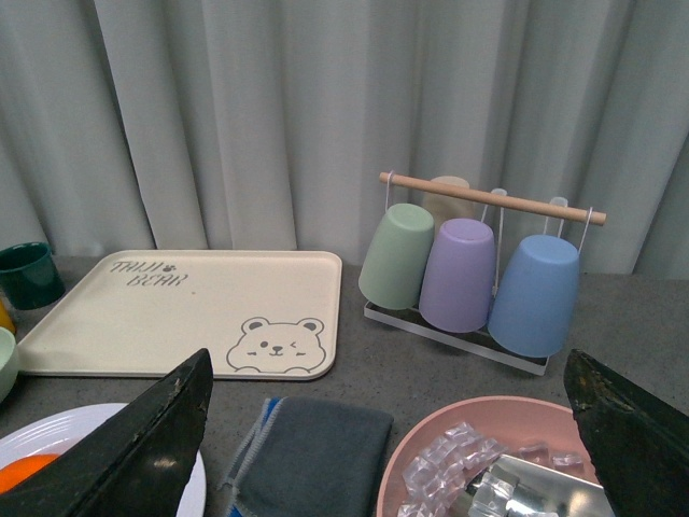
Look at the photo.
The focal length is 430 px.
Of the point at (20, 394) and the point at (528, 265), the point at (528, 265) is higher.
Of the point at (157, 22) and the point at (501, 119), the point at (157, 22) is higher.
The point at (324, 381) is 0.0in above the tabletop.
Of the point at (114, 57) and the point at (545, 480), the point at (545, 480) is lower.
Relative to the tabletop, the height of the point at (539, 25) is 13.4in.
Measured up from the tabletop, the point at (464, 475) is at 2.7in.
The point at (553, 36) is 12.9in above the tabletop.
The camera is 13.9in above the tabletop.
